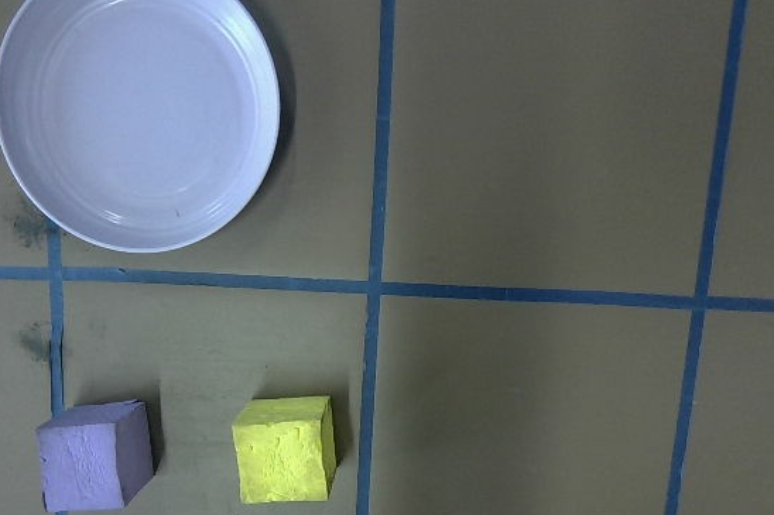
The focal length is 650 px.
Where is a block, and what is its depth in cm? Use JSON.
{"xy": [281, 436], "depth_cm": 44.3}
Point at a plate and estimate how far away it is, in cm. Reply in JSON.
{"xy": [137, 102], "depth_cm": 46.4}
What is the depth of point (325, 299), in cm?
48.7
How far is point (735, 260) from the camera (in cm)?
47.4
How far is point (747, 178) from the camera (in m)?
0.464
